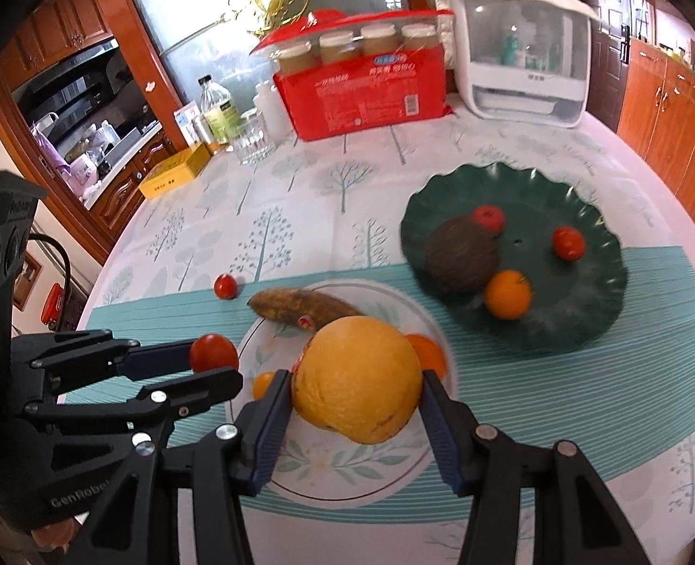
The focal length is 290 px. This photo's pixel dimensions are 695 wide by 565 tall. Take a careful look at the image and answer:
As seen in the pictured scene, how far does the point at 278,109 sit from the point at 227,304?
42.7 centimetres

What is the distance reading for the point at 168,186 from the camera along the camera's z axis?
0.563 m

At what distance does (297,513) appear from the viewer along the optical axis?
167 mm

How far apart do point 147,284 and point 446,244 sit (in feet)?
1.388

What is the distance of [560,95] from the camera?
12.72 inches

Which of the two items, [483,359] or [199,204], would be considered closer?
[483,359]

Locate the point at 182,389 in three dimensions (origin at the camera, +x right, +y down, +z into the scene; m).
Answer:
(-0.074, 0.046, 0.107)

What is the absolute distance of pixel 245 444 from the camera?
70mm

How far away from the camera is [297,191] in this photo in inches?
15.77

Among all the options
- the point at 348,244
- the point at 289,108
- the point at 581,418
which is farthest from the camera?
the point at 289,108

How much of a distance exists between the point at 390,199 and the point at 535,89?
0.356 m

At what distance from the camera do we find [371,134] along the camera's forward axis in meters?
0.462

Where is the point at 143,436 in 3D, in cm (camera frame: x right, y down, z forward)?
(-7.1, 5.1, 7.0)

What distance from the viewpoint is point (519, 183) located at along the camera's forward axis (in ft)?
0.950

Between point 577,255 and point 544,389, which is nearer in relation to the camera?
point 544,389

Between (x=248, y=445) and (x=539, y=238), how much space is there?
0.304 meters

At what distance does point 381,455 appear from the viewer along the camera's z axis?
0.184m

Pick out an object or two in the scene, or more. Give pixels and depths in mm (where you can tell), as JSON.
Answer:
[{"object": "avocado", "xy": [463, 259], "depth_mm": 202}, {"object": "large yellow grapefruit", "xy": [357, 385], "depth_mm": 93}, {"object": "white appliance", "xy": [525, 65]}, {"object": "glass", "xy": [253, 138]}, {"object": "green leaf plate", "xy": [586, 306], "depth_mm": 189}, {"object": "yellow box", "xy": [175, 176], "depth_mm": 545}]
